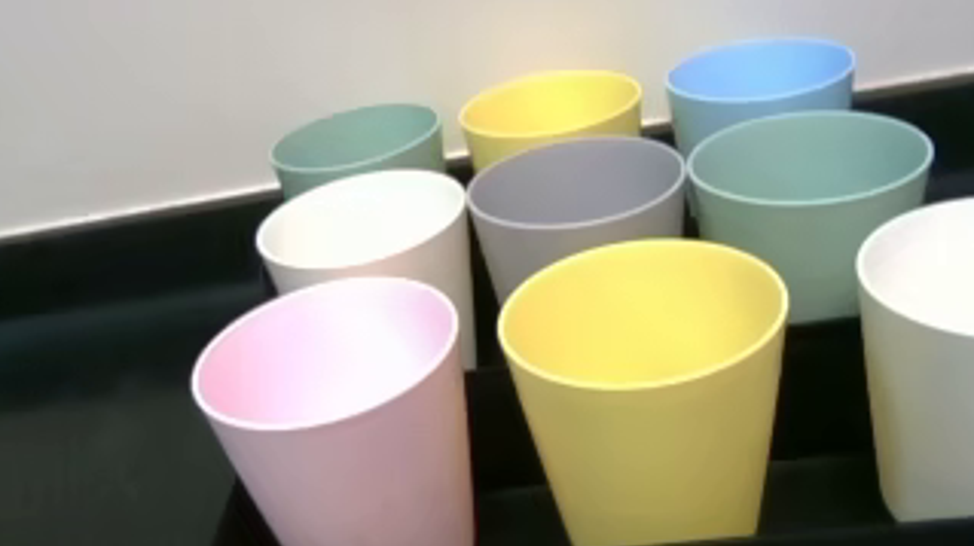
Straight-line distance, the yellow cup at (642,391) to the pink cup at (343,422): 75 millimeters.
The camera is separated from the yellow cup at (642,391) by 241 millimeters.
The real-world width of the yellow cup at (642,391) is close to 67 millimeters.
